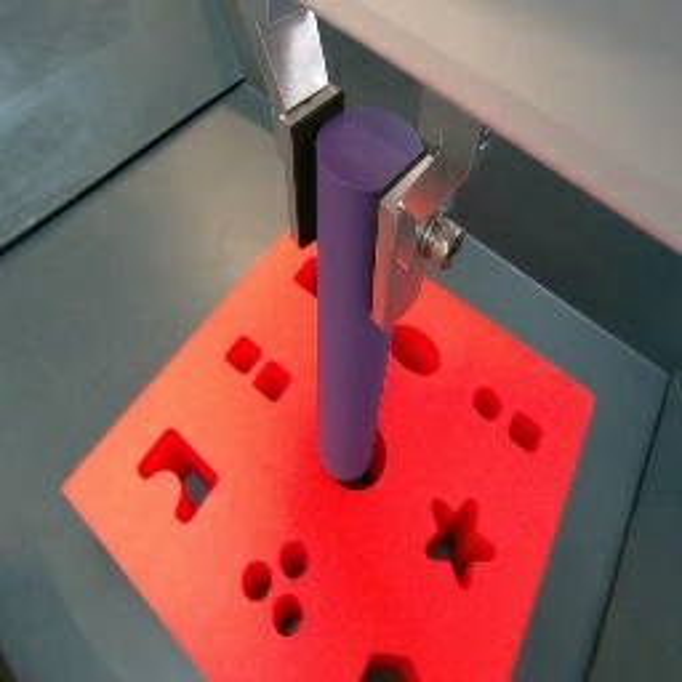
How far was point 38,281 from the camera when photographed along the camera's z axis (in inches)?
14.02

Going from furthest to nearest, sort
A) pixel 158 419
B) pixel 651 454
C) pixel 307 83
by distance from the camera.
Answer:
pixel 651 454 > pixel 158 419 > pixel 307 83

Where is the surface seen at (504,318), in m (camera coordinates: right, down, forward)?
(0.147, -0.014, 0.355)

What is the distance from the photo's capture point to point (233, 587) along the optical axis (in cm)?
20.8

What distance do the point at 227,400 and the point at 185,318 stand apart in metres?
0.114

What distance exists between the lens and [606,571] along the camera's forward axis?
26.6cm

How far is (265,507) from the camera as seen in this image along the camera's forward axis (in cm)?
22.7

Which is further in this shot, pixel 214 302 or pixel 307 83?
pixel 214 302

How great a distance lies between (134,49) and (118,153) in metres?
0.088

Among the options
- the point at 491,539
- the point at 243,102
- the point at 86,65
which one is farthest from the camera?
the point at 243,102

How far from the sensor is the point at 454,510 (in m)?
0.230

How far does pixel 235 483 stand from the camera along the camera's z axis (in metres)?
0.232

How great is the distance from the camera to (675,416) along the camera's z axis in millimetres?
302

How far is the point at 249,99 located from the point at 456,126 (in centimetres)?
43.8

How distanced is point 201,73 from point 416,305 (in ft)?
1.138

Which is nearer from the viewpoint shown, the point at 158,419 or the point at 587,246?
the point at 158,419

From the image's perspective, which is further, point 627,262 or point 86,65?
point 86,65

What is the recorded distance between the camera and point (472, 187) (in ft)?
1.253

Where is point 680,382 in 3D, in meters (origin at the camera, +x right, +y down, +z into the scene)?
(0.269, 0.024, 0.319)

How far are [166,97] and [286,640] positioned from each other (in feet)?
1.400

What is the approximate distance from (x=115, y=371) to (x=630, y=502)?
0.383 m

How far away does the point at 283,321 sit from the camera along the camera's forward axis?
283 millimetres

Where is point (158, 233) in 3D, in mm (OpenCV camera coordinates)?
(-163, -75, 386)
